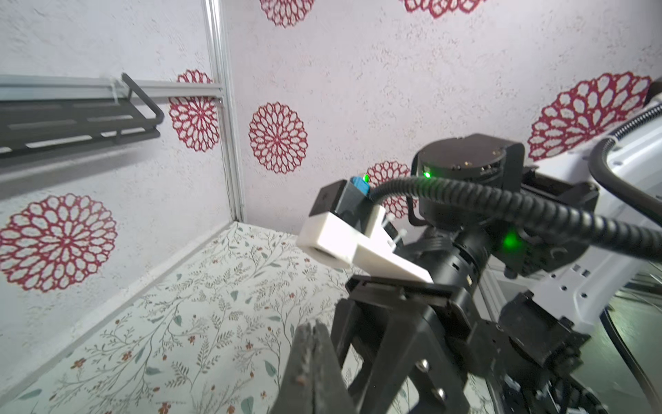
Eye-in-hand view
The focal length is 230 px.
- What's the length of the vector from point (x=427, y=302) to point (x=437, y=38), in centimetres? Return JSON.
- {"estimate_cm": 58.1}
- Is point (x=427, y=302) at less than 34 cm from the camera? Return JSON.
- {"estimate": true}
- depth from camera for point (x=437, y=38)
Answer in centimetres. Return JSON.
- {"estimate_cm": 50.8}
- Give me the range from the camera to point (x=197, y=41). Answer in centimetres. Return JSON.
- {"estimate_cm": 63.4}
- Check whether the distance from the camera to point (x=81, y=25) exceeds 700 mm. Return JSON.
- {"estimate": false}
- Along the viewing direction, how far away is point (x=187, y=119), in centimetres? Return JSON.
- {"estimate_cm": 64.6}
